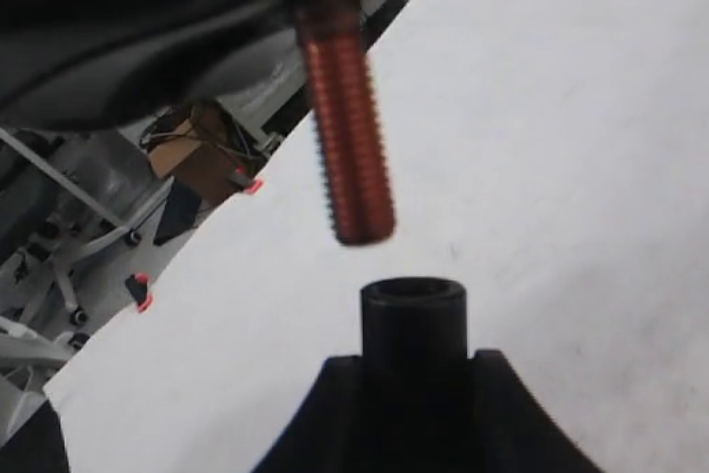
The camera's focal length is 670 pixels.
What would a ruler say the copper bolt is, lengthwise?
~0.034 meters
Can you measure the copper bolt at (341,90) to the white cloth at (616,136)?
~0.368 meters
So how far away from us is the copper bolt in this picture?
~0.097 meters
